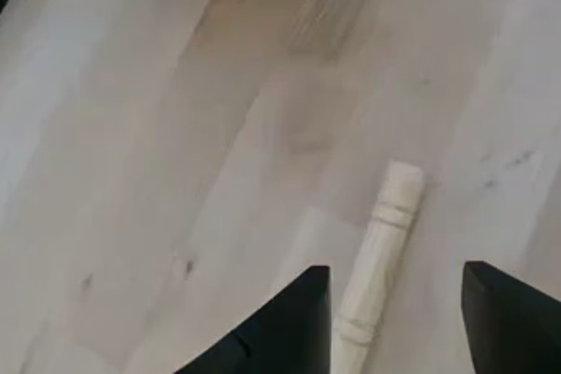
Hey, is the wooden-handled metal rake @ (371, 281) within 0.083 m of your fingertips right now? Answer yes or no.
No
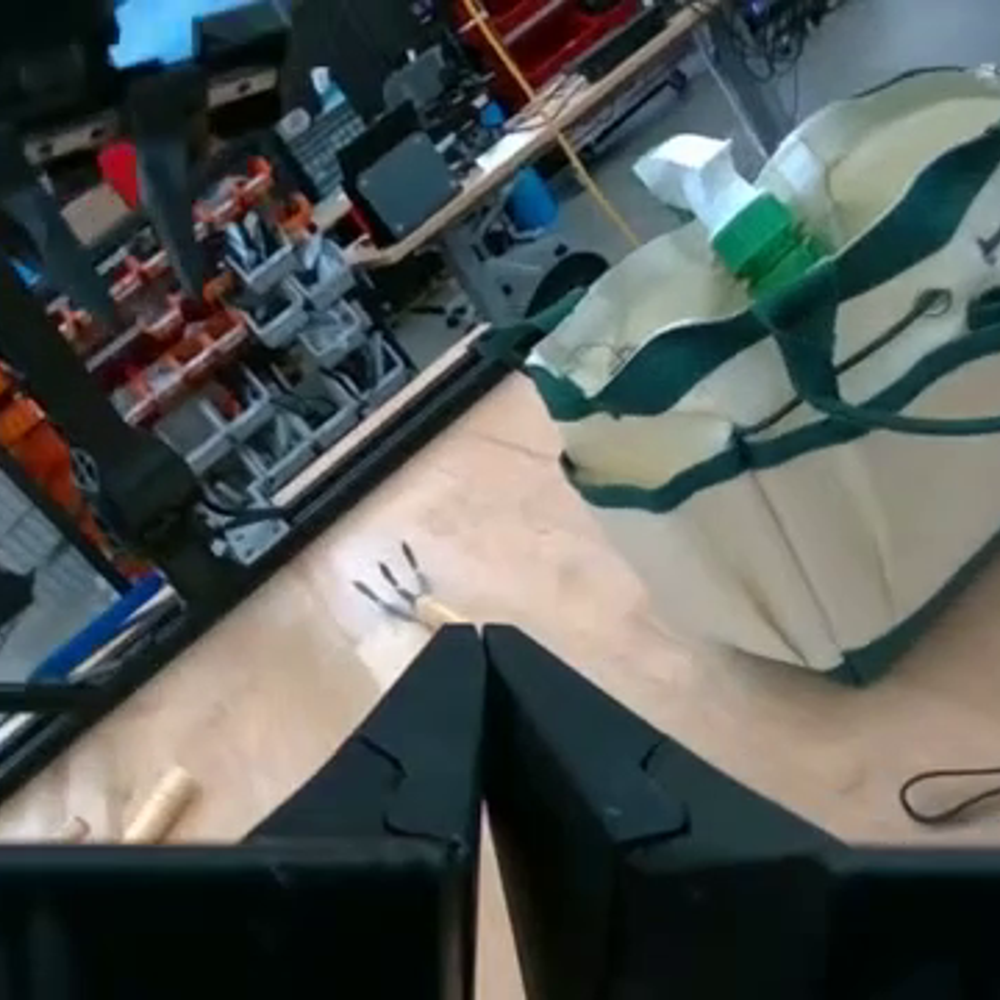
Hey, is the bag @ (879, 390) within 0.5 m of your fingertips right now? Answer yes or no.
Yes
